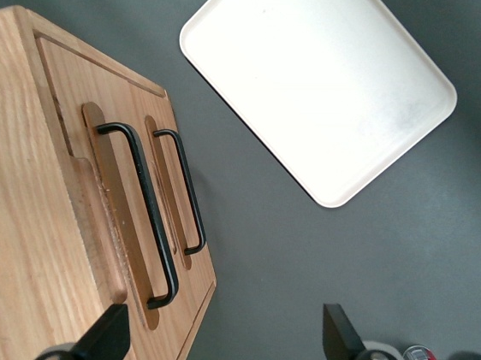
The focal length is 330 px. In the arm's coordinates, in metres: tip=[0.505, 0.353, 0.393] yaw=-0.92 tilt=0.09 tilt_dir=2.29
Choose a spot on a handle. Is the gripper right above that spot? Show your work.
Handle: pixel (140, 164)
Where the gripper would land: (259, 196)
Offset right in the image ≈ -0.087 m
Offset up in the image ≈ 0.065 m
Image right, in the arm's axes = (cos(yaw), sin(yaw)) = (cos(-0.92), sin(-0.92)) = (0.606, -0.796)
Image up, in the arm's axes = (-sin(yaw), cos(yaw)) = (0.796, 0.606)
Move = offset right × image right + offset up × image up = -0.087 × (0.606, -0.796) + 0.065 × (0.796, 0.606) = (-0.001, 0.109) m
Target = tip + move = (0.505, 0.353) + (-0.001, 0.109) = (0.504, 0.462) m
Length of the move = √((-0.001)² + 0.109²) = 0.109 m
Lined up (within 0.02 m)? 0.109 ≥ 0.02, so no
